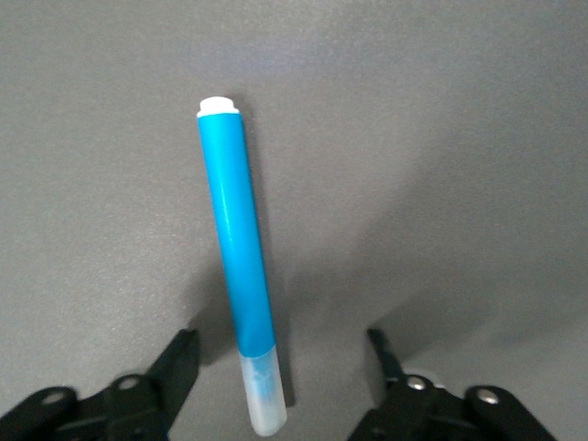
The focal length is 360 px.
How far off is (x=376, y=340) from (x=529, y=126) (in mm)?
100

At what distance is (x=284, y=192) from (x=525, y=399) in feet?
0.444

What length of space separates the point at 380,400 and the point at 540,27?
0.143m

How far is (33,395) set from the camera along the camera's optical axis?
0.104 metres

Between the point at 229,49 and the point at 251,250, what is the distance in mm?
75

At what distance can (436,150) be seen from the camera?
13.5 centimetres

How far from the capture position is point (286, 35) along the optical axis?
5.12 inches

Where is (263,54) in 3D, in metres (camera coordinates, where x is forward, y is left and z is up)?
(0.132, 0.012, 0.062)

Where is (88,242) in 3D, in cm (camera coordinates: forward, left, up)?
(14.7, 8.7, -0.8)

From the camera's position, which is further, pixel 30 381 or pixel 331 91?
pixel 30 381

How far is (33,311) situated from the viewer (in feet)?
0.505

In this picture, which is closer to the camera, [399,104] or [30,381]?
[399,104]

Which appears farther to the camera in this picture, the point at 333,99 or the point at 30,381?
the point at 30,381

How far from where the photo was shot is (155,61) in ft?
0.438

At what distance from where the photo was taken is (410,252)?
5.59 inches

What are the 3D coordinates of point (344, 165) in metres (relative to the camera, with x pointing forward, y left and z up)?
(0.137, -0.018, 0.022)

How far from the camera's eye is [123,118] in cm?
13.8

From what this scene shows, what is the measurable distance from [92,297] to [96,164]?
57 mm

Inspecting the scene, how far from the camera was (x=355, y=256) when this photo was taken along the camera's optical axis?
5.65 inches

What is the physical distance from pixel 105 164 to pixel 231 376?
0.339 feet

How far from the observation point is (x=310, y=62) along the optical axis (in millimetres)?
131
